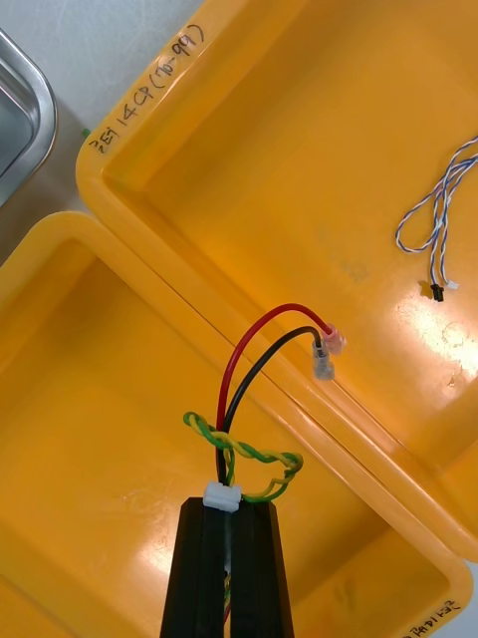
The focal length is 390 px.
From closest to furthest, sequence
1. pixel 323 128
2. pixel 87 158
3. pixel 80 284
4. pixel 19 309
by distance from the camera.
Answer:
pixel 87 158 < pixel 19 309 < pixel 323 128 < pixel 80 284

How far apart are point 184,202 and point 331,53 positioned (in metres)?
0.132

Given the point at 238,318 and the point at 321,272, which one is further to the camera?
the point at 321,272

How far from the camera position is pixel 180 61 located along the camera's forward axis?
190 mm

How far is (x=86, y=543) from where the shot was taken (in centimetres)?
31.6

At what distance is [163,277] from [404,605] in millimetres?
262

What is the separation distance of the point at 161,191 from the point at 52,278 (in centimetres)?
9.1

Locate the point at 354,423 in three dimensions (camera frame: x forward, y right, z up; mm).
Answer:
(228, 72, -61)

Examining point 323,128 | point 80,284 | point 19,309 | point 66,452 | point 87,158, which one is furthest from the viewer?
point 66,452

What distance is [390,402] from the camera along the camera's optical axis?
289mm

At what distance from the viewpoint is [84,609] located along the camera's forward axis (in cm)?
32.4

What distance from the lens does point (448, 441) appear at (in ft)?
0.966

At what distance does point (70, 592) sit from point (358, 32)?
46.5 cm

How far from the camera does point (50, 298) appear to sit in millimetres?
266

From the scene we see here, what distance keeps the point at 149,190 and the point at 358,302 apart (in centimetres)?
16.3

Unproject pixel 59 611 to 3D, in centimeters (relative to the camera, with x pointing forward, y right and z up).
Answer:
(32.3, -14.2, -24.3)

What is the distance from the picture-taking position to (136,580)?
0.322 m

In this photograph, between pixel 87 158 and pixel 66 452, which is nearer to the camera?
pixel 87 158

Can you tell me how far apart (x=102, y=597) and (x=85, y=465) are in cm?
12.2

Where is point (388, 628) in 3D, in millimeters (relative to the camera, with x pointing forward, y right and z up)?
(254, 103, -202)

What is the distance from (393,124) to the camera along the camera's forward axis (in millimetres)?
253

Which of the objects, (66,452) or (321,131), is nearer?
(321,131)

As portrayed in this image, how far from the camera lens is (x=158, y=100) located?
194 mm
